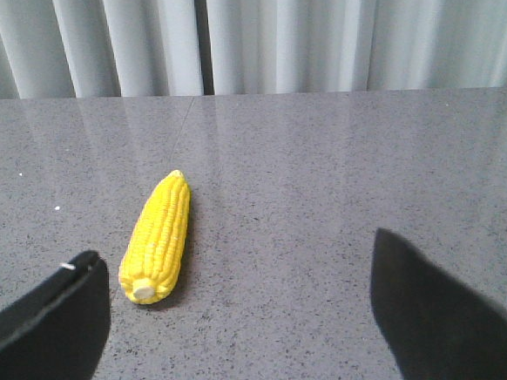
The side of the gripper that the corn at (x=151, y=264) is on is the left.
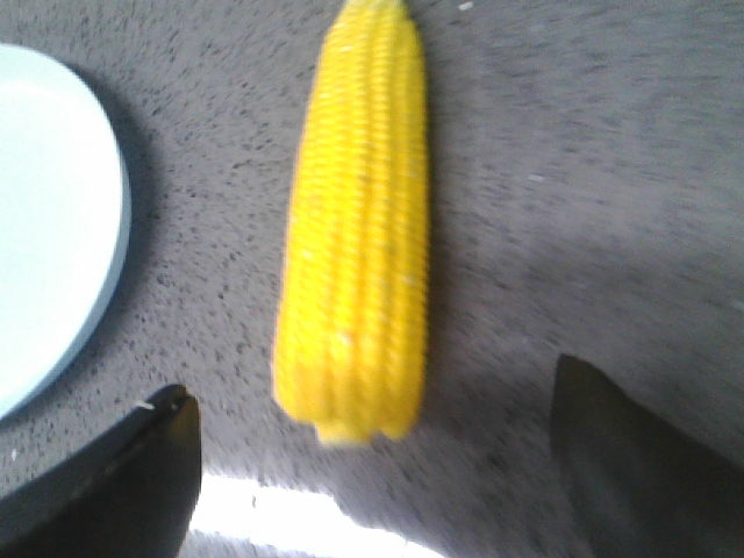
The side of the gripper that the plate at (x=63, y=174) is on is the left.
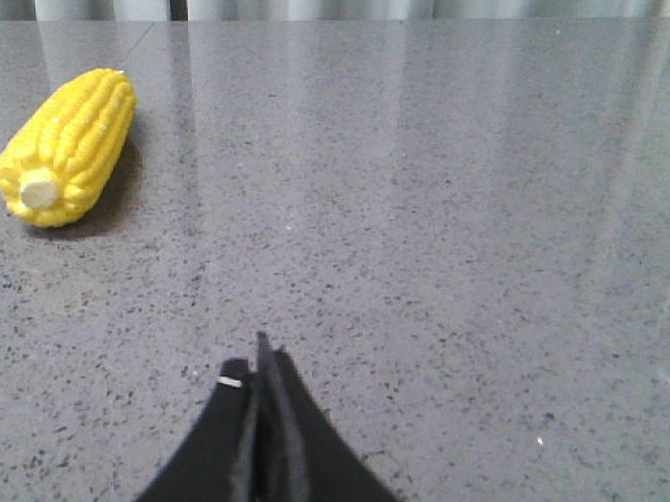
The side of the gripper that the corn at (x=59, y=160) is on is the left.
